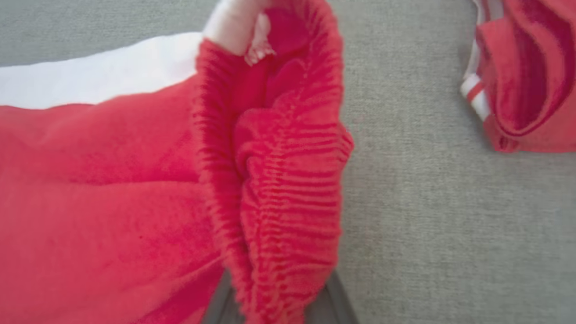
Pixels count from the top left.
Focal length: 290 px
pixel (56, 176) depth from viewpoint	5.5 in
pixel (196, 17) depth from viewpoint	7.7 in
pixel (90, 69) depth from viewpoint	7.0 in
